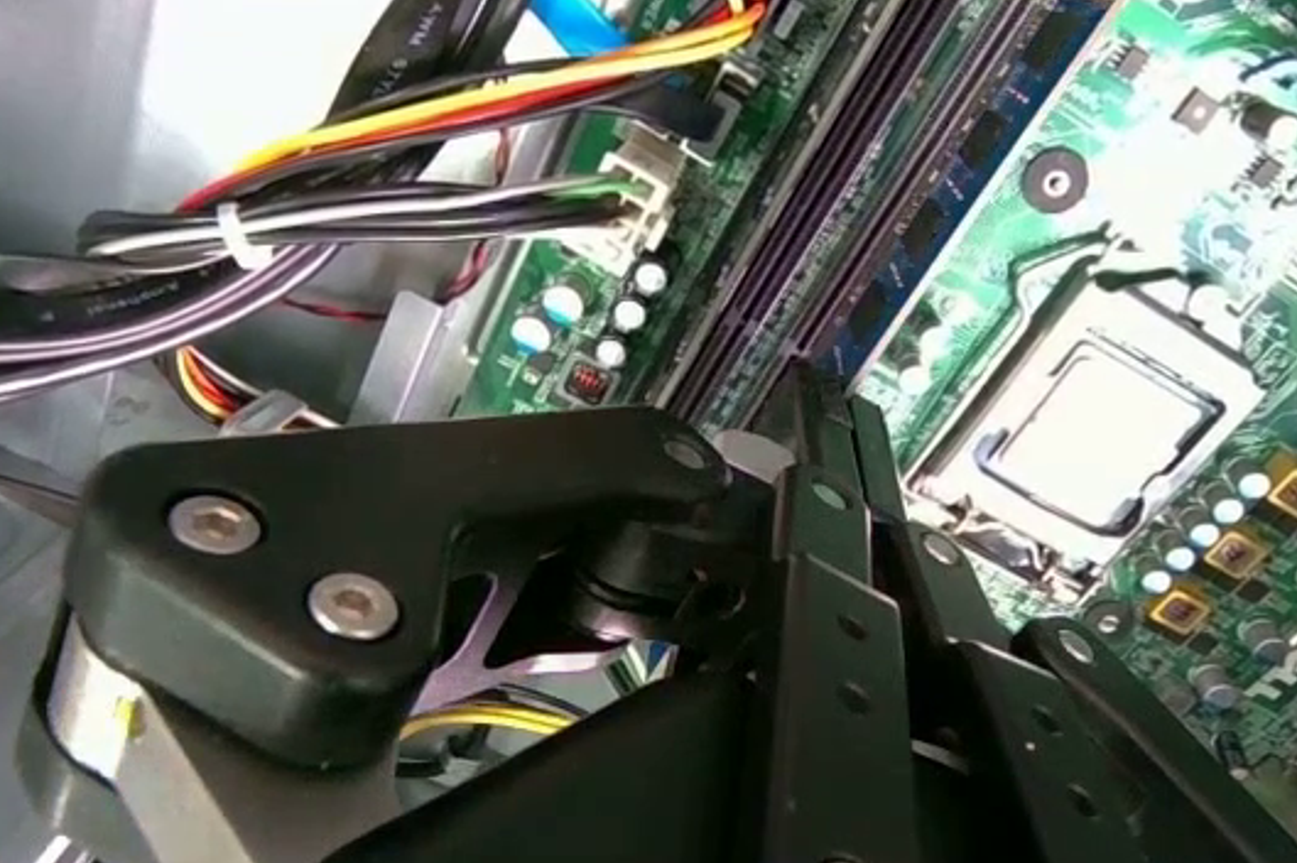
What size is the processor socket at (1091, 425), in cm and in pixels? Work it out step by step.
Actual size ≈ 6.6 cm
Edges: (989, 553), (1186, 309)
Size in pixels = √((1186 - 989)² + (553 - 309)²) = 314 px
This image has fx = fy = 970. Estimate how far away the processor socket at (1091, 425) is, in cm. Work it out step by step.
Distance from the camera = focal length × actual size / size in pixels = 970 × 6.6 / 314 = 20.4 cm
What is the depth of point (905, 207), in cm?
18.0
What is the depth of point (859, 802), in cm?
7.2
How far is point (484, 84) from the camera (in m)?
0.129
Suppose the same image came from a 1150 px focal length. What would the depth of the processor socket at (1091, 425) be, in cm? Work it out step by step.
Distance from the camera = focal length × actual size / size in pixels = 1150 × 6.6 / 314 = 24.2 cm
